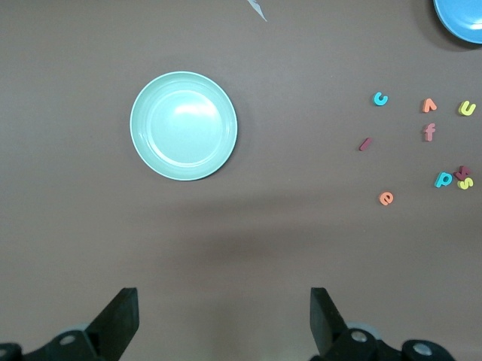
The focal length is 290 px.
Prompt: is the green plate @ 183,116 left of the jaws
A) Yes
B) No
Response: A

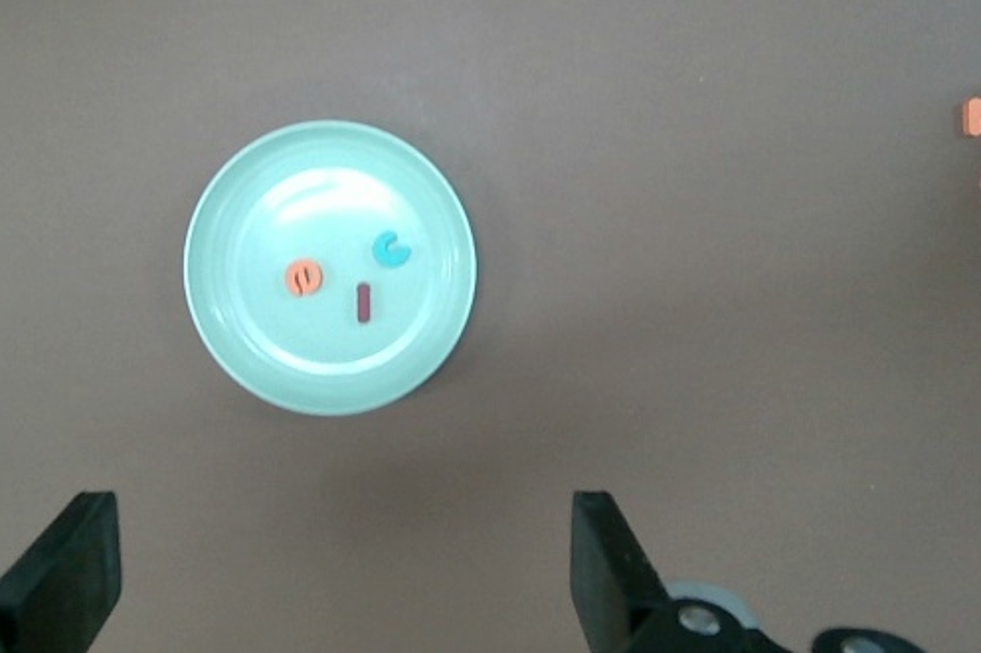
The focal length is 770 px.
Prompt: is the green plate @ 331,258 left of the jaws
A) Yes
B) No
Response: A

